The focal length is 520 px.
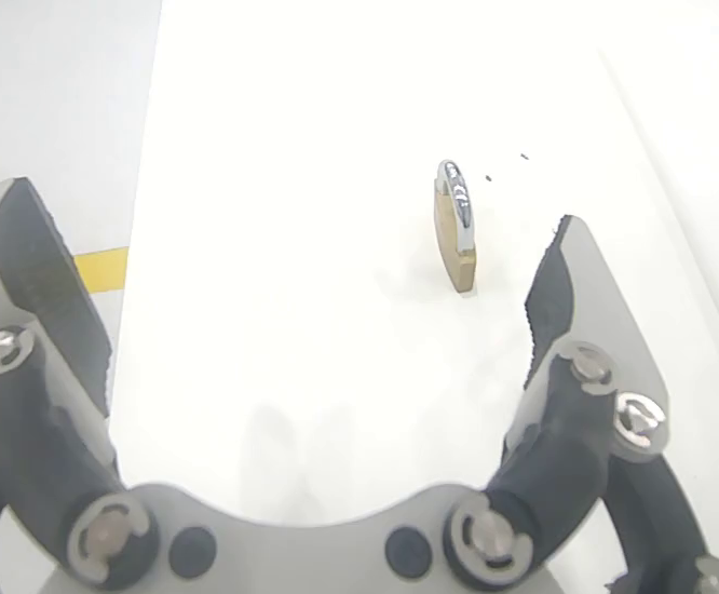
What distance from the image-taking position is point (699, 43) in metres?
0.285

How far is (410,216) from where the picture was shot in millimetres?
271

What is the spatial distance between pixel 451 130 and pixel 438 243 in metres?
0.075

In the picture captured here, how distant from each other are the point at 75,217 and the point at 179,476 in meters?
1.226

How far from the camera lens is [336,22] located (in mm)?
334

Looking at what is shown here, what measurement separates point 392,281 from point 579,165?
0.114m

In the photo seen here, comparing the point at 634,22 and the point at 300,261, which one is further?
the point at 634,22

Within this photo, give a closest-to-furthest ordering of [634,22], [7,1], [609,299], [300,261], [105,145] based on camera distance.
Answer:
[609,299]
[300,261]
[634,22]
[105,145]
[7,1]

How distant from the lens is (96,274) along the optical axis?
116.0cm

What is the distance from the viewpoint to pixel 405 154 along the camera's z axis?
28.6 cm

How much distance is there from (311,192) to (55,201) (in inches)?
50.29

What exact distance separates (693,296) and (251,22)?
321 millimetres

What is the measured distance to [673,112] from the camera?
0.272m

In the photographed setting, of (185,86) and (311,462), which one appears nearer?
(311,462)

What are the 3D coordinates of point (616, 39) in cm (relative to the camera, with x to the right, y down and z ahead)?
(15.5, -15.1, 29.5)

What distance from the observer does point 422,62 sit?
1.016ft

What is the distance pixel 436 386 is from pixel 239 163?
0.169m

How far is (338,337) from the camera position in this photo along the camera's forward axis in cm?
25.4

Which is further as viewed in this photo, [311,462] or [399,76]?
[399,76]

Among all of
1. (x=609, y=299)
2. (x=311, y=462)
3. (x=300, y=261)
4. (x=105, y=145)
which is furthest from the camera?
(x=105, y=145)

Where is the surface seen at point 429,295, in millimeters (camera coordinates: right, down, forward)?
(33, -1, 255)

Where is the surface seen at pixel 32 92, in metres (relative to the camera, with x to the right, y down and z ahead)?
(-1.047, -0.639, 1.468)

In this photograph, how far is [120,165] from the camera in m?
1.285
